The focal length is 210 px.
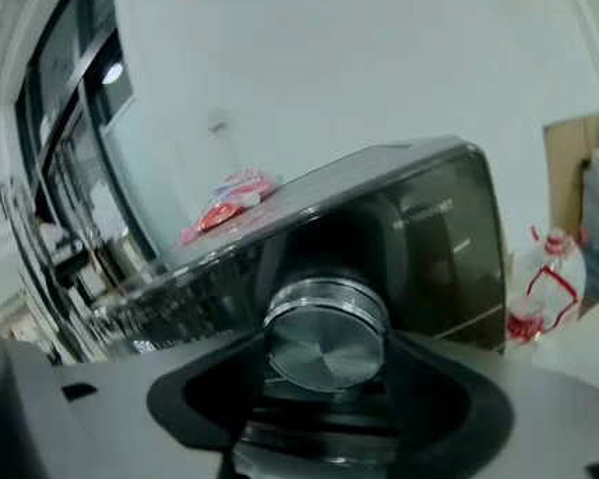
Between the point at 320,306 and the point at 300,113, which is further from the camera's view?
the point at 300,113

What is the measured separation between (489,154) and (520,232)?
40.7cm

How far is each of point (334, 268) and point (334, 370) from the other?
0.050m

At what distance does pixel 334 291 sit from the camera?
90 mm

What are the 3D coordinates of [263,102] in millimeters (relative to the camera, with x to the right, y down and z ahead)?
(-154, -537, 742)

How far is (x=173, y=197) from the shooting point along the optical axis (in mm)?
1413

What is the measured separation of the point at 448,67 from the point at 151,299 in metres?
1.011

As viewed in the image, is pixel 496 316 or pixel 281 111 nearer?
pixel 496 316

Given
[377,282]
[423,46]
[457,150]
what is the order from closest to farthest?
[457,150] → [377,282] → [423,46]

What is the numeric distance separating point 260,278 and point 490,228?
0.379 feet

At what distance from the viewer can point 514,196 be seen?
0.634 meters

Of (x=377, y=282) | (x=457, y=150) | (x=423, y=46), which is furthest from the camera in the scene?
(x=423, y=46)

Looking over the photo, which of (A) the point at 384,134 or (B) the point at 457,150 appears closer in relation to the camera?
(B) the point at 457,150

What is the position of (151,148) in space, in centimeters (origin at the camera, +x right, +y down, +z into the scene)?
(-108.2, -63.5, 130.6)

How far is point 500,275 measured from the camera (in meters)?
0.084

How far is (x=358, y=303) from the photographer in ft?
0.280

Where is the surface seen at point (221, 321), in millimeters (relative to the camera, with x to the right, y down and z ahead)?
(-45, 47, 116)

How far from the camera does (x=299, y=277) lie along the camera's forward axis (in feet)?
0.324

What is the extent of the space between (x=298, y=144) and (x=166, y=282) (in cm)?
77.6

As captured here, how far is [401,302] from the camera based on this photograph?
9.8 cm

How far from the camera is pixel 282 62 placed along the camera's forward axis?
0.661 metres

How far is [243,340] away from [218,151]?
37.58 inches

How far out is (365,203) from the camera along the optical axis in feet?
0.280
